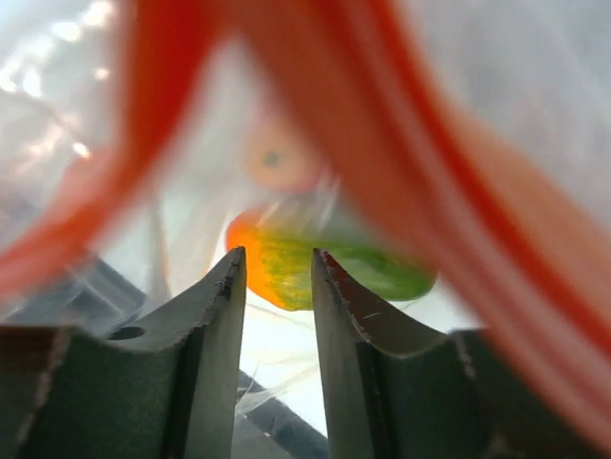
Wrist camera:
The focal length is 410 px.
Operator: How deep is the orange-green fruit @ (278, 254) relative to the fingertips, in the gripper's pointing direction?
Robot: 44 millimeters.
